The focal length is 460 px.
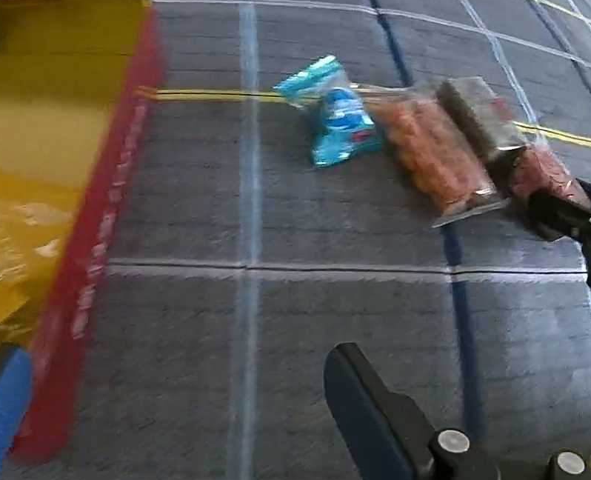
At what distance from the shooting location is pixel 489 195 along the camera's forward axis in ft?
0.74

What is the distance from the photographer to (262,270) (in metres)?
0.20

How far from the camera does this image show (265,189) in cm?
22.3

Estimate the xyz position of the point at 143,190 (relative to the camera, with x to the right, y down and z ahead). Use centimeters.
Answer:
(-7.3, -2.4, 21.1)

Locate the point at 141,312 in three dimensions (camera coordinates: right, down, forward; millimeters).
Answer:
(-64, 31, 182)

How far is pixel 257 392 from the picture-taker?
0.17 metres

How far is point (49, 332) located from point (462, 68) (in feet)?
1.02

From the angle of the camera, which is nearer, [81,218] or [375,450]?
[375,450]

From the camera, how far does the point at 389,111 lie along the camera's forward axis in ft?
0.80

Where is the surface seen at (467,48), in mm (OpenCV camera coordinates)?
(144, -146, 323)

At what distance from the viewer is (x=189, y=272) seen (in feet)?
0.64

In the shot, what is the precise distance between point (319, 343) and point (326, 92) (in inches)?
4.93

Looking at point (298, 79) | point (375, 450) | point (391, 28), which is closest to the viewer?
point (375, 450)

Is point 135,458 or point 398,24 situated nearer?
point 135,458

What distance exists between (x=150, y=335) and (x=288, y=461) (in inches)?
3.01

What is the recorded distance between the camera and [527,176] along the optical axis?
9.38 inches

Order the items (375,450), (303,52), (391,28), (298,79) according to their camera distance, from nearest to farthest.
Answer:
(375,450) < (298,79) < (303,52) < (391,28)

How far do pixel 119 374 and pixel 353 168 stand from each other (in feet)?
0.50

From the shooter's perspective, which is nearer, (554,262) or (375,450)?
(375,450)

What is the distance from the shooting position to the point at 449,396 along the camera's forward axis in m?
0.19

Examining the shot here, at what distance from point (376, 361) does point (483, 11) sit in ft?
1.13

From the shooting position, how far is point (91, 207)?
0.15 meters

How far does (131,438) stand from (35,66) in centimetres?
23.1
